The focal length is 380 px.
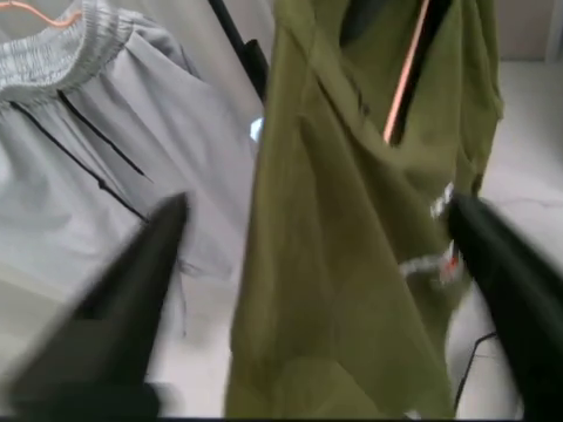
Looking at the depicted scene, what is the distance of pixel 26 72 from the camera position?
35.9 cm

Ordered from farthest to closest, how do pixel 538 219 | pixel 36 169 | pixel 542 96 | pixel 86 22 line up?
pixel 542 96
pixel 538 219
pixel 36 169
pixel 86 22

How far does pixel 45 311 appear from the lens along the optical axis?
1.178 metres

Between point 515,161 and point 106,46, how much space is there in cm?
125.1

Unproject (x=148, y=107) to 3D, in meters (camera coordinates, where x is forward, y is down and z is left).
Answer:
(0.393, -0.107, 0.137)

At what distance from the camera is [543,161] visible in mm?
1165

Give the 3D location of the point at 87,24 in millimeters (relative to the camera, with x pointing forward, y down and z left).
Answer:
(310, -152, 158)

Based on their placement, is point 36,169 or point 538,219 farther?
point 538,219

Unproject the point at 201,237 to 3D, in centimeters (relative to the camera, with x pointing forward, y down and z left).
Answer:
(62.8, 4.4, 13.1)

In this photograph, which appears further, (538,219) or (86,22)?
(538,219)

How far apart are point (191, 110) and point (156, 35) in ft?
0.259

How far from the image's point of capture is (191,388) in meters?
1.194

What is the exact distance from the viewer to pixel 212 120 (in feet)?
1.398

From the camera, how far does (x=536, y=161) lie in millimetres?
1173

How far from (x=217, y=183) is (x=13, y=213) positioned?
284 mm

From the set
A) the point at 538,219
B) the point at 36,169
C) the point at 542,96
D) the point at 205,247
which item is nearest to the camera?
the point at 36,169

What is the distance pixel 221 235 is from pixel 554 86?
1.340 meters

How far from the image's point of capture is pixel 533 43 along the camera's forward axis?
1358mm

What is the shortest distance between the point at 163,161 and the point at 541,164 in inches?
46.50

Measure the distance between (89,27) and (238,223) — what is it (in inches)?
12.96

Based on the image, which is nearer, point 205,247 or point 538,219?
point 205,247

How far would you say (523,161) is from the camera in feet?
3.905

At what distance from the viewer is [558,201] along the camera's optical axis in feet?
3.545
